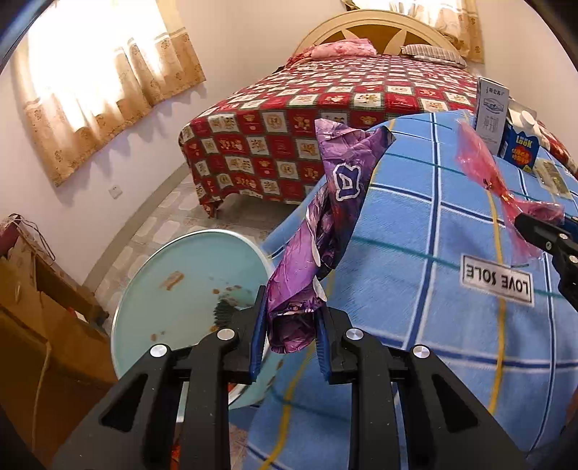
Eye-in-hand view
Q1. What is the depth separation between the purple wrapper at (325, 203) and the spot at (152, 214), the farther of the two?
A1. Along the viewing axis, the spot at (152, 214) lies beyond the purple wrapper at (325, 203) by 1.37 metres.

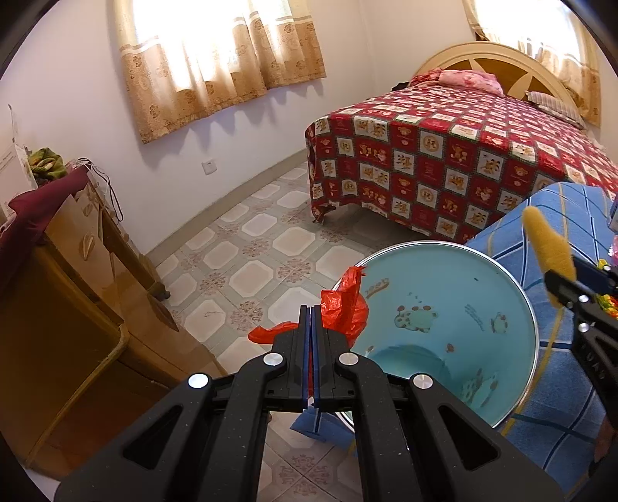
Q2. What is the depth separation between the red plastic bag at (348, 301) and the spot at (153, 186), the farther of the two?
A2. Along the viewing axis, the spot at (153, 186) lies beyond the red plastic bag at (348, 301) by 1.03 metres.

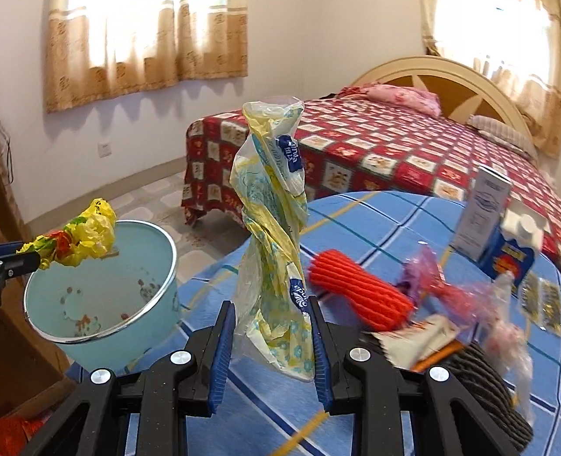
Q3. What is the depth separation between the spot at (79, 252) and the bin at (104, 284), the farther of the two?
A3. Along the viewing axis, the bin at (104, 284) lies beyond the spot at (79, 252) by 0.20 metres.

